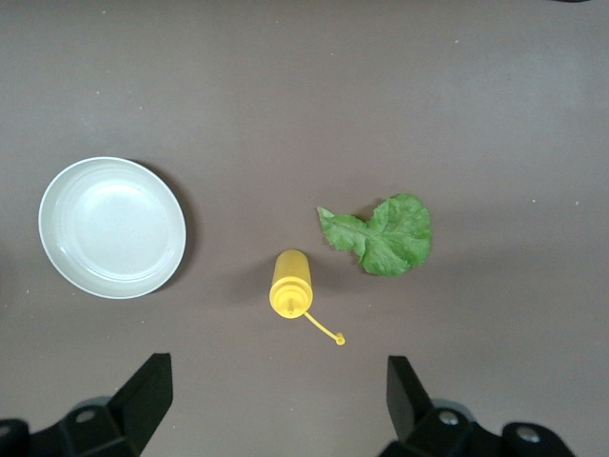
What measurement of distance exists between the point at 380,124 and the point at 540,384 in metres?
0.489

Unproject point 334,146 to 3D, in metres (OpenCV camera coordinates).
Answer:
(0.038, -0.116, 0.507)

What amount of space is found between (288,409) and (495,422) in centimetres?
34.0

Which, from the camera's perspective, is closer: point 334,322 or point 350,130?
point 350,130

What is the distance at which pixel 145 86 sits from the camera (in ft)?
1.595

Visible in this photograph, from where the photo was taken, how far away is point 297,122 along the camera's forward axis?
0.500 metres

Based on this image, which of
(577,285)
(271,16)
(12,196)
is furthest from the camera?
(577,285)

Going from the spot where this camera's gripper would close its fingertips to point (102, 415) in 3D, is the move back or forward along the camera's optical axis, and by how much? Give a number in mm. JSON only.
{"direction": "back", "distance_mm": 56}

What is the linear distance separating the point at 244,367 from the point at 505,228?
0.446 meters

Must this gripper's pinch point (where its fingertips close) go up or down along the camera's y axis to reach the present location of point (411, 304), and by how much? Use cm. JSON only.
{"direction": "down", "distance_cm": 5.2}

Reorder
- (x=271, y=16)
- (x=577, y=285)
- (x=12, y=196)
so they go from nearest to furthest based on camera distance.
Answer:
(x=271, y=16)
(x=12, y=196)
(x=577, y=285)

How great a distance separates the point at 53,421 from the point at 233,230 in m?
0.429

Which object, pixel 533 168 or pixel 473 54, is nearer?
pixel 473 54

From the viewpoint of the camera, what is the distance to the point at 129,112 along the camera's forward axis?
0.492 m

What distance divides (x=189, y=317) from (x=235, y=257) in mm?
118

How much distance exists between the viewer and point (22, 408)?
22.63 inches

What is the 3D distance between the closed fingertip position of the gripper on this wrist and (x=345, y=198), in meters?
0.379

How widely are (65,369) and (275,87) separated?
0.530 m

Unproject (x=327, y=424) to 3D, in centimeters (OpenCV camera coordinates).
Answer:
(3.4, 31.4, 59.4)

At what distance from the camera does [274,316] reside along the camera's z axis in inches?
21.85

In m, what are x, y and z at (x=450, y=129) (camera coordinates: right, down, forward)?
(0.198, -0.139, 0.506)

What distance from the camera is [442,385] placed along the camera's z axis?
0.584 meters

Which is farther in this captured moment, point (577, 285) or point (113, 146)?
point (577, 285)

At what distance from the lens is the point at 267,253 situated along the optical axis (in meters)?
0.535

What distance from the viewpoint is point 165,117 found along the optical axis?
49.5cm

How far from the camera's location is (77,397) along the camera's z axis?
0.574 m

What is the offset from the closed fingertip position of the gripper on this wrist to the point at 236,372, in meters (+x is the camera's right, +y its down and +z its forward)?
(-0.099, 0.162, 0.408)
